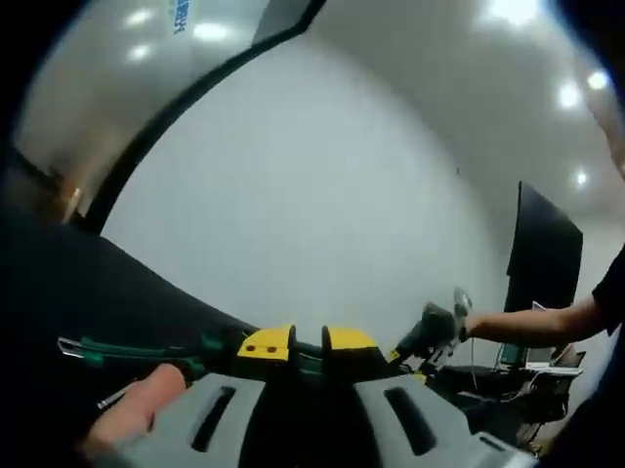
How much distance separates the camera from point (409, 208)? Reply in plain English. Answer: The distance from the camera to point (409, 208) is 38.8 in.
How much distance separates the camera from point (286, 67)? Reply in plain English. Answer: The distance from the camera to point (286, 67) is 30.7 in.
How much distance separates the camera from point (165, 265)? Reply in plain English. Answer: The distance from the camera to point (165, 265) is 19.5 in.
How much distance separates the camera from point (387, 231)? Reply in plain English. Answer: The distance from the camera to point (387, 231) is 35.1 in.
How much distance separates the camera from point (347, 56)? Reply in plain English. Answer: The distance from the camera to point (347, 56) is 39.5 in.
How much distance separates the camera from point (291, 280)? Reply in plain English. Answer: The distance from the camera to point (291, 280) is 26.5 in.
